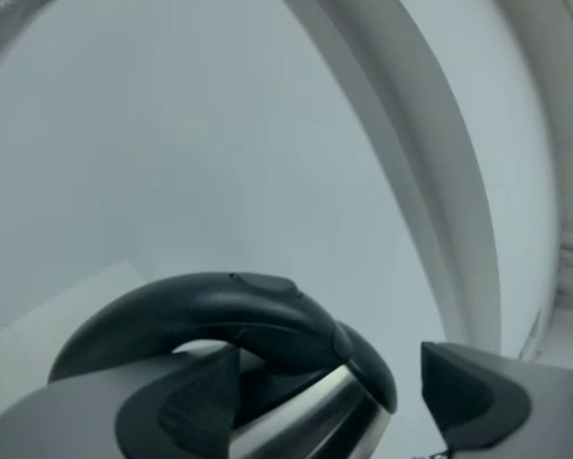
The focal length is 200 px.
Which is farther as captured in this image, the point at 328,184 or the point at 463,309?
the point at 463,309

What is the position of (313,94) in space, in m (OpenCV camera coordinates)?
(0.048, -0.295, 0.406)

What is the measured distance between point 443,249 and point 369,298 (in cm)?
26.5

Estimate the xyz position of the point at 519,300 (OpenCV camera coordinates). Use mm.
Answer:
(812, 241, 404)

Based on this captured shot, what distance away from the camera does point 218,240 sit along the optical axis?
0.389 metres

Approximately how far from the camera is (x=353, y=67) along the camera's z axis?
0.415m

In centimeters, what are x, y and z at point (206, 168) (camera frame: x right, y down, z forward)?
(-15.0, -11.3, 37.5)

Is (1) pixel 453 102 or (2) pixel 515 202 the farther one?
(2) pixel 515 202

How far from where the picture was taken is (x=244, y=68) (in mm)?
371

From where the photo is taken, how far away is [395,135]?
419mm

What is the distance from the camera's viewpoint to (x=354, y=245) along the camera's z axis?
1.369 ft

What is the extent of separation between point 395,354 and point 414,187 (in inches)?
18.31

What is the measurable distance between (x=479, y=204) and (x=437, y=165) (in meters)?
0.133

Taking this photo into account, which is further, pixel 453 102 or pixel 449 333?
pixel 449 333

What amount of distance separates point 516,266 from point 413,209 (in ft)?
1.388

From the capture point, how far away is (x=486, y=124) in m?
0.297

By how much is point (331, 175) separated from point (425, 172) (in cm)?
24.6

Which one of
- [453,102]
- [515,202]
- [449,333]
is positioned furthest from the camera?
[449,333]

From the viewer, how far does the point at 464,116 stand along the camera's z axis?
0.274 m

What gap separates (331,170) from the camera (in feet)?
1.356

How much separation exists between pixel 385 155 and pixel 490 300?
1.724 feet

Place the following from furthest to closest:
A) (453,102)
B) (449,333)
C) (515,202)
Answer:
(449,333) > (515,202) > (453,102)

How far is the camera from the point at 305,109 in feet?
1.328
